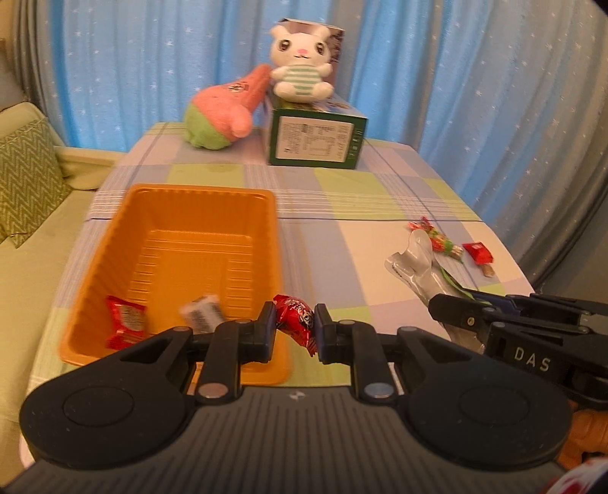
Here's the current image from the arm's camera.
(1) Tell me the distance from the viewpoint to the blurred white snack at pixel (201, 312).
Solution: 285 mm.
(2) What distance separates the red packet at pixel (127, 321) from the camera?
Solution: 245 mm.
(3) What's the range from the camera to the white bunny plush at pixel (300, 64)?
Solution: 488 mm.
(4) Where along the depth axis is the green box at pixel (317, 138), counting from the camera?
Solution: 561 mm.
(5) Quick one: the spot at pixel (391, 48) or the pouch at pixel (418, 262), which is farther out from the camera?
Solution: The spot at pixel (391, 48).
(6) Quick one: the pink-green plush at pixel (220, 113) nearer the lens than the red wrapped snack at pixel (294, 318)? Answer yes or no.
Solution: No.
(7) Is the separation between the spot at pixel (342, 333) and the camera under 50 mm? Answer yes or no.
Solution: No.
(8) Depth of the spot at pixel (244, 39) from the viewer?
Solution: 727 mm.
